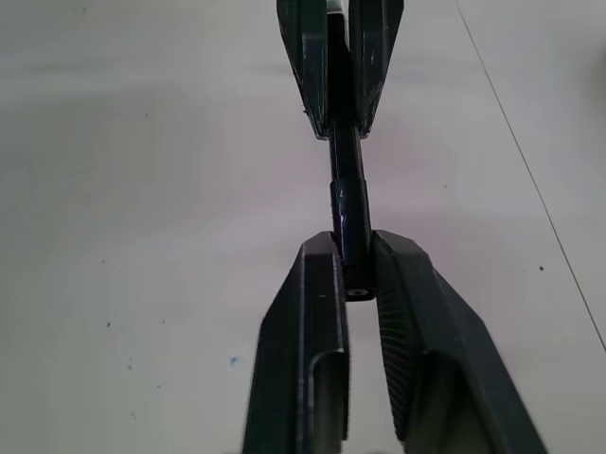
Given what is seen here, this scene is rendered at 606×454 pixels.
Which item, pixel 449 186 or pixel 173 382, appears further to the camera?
pixel 449 186

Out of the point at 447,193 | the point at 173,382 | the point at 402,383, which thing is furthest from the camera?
the point at 447,193

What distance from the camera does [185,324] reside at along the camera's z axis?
0.172 meters

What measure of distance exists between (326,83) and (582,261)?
0.234 metres

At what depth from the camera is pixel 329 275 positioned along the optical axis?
0.075 metres

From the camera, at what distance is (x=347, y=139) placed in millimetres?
106

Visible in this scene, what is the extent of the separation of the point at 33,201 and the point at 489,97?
0.325 metres

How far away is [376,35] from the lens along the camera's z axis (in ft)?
0.348

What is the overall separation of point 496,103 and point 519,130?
0.097ft

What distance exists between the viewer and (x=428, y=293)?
6.7cm

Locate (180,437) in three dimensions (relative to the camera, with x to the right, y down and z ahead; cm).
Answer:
(-4.8, 8.6, 15.1)

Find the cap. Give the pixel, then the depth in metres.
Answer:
(353, 236), 0.096 metres

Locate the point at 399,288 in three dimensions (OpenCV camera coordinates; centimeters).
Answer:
(1.9, 1.2, 7.0)

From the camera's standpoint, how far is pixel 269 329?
6.6cm

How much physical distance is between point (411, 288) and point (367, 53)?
72 mm

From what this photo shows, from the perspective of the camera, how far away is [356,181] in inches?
4.01

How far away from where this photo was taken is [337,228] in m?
0.098

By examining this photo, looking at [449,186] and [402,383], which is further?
[449,186]
